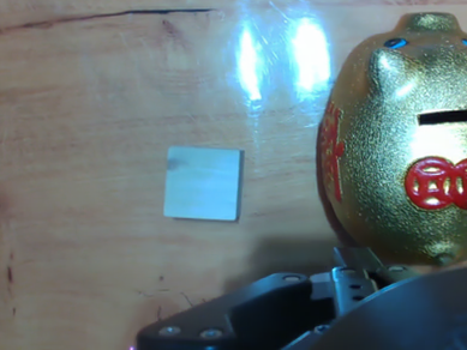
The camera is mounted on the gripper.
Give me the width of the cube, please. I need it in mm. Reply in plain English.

Something like 52mm.

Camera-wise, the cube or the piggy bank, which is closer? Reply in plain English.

The piggy bank is the nearer one.

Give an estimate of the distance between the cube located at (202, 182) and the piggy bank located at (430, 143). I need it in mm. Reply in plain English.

approx 156mm

